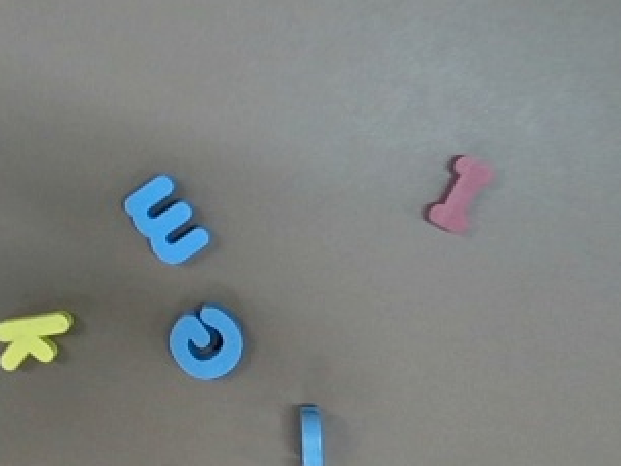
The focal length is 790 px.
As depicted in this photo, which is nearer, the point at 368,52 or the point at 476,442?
the point at 368,52

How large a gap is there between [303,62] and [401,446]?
17.9cm

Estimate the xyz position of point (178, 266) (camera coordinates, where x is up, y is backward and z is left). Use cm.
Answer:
(-1.5, -35.2, 5.9)

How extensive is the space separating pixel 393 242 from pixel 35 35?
0.593 feet

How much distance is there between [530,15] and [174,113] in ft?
0.52

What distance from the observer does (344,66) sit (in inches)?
13.43

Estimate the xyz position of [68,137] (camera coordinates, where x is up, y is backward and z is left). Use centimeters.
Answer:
(4.2, -34.2, 10.7)

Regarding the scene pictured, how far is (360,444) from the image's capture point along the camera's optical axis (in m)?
0.37

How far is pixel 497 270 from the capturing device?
356mm

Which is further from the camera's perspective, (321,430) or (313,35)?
(321,430)

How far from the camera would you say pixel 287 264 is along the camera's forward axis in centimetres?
35.3

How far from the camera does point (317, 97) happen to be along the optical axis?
34.3 centimetres

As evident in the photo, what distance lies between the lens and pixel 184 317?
348 mm

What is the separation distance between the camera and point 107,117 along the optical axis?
0.34 m

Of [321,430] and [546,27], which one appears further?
[321,430]

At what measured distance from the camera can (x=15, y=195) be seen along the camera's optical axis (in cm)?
34.4

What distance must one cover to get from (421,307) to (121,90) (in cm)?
16.3

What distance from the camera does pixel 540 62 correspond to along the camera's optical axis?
34.3 centimetres

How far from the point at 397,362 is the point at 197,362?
9.0 centimetres

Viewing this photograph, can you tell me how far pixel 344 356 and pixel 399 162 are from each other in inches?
3.56

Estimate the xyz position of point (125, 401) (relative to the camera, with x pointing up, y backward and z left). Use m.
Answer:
(-0.077, -0.360, 0.085)
